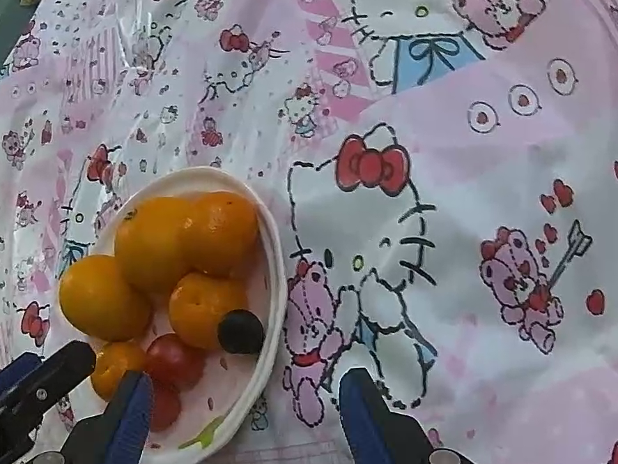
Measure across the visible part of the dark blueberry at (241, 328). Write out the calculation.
True size ≈ 2.3 cm
Edges: (239, 355), (243, 309)
Size in pixels = √((243 − 239)² + (355 − 309)²) = 46 px
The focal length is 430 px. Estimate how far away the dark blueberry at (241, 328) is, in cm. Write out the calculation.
Depth = focal length × true size / size in pixels = 430 × 2.3 / 46 = 21.5 cm
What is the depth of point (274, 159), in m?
0.25
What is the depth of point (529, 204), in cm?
14.4
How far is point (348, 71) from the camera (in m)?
0.22
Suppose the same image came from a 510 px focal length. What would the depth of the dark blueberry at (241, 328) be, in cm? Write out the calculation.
Depth = focal length × true size / size in pixels = 510 × 2.3 / 46 = 25.5 cm
